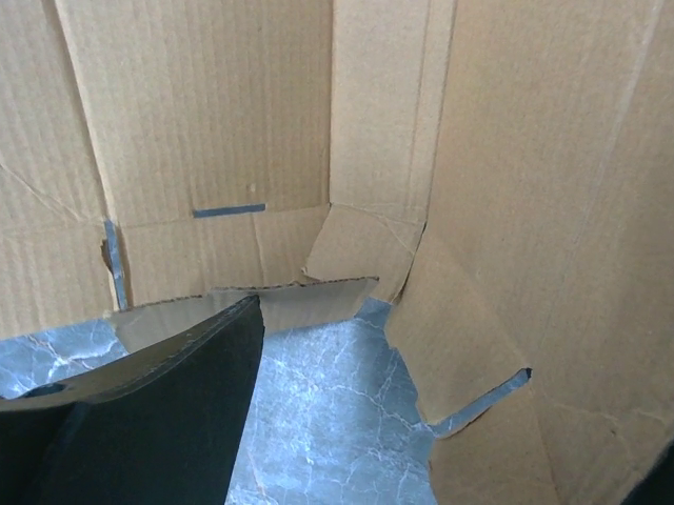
Is the box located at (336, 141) within 4cm of the gripper's line of approach?
yes
I need the approach-axis distance from the fingertips to the box.
approximately 7.5cm
